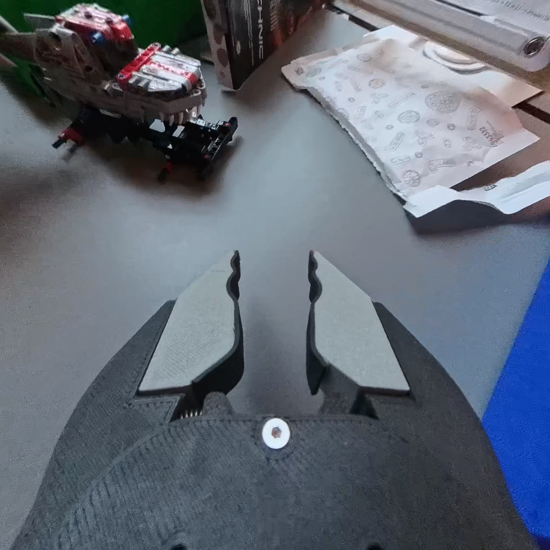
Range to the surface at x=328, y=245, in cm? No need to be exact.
19 cm.
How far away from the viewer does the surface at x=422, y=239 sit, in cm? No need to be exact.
20 cm.
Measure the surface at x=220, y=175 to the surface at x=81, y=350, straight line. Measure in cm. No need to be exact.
18 cm.
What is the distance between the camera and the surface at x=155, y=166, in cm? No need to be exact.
23 cm.
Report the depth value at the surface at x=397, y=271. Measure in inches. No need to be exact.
7 in.
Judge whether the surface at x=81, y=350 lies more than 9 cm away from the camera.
Yes.
